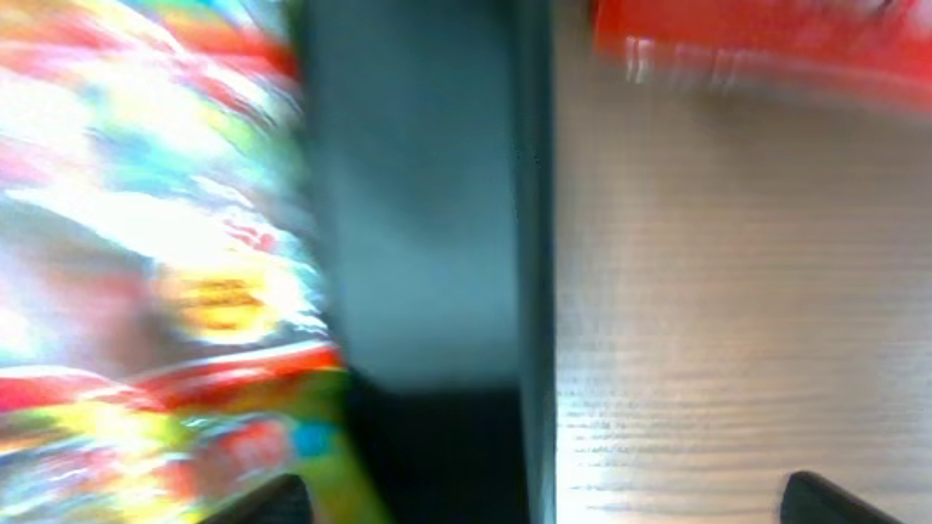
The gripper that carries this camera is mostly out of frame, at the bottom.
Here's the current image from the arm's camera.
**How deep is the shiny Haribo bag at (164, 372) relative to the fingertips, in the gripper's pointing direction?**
About 41 millimetres.

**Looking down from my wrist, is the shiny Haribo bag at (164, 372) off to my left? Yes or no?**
Yes.

